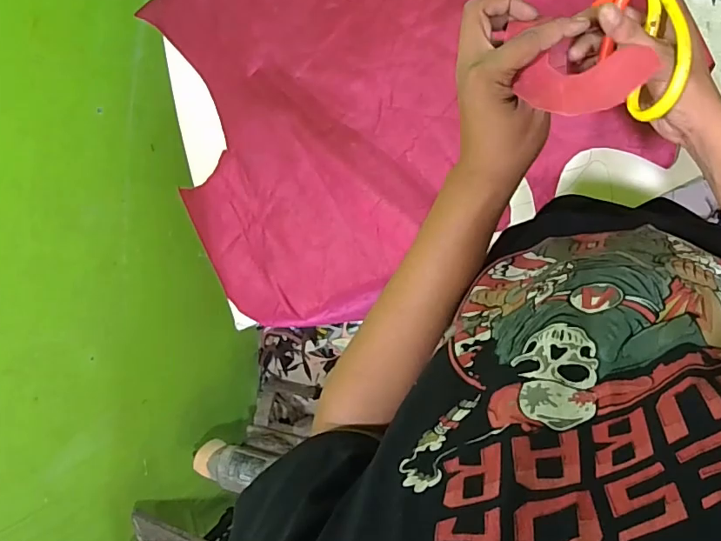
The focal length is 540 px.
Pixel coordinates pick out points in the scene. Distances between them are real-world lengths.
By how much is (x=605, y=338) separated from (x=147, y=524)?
3.980ft

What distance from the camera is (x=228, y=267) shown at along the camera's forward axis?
0.860 metres

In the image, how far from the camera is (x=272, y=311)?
2.765 feet

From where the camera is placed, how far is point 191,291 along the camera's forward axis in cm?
134.6

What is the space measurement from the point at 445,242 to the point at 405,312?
0.206ft

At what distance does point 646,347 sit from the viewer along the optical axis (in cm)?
27.1

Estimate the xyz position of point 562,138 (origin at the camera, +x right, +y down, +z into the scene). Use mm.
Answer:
(258, -169, 637)

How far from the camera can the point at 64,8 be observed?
787 mm

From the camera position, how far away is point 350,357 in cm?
43.1

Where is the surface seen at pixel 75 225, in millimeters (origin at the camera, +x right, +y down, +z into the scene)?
(-579, -67, 968)

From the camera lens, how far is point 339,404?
0.420 meters

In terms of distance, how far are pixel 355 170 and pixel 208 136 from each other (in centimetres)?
26.4

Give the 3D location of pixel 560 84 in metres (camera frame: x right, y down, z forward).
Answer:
(0.139, -0.130, 0.341)

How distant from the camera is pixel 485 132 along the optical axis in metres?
0.365

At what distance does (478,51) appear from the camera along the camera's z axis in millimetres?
352
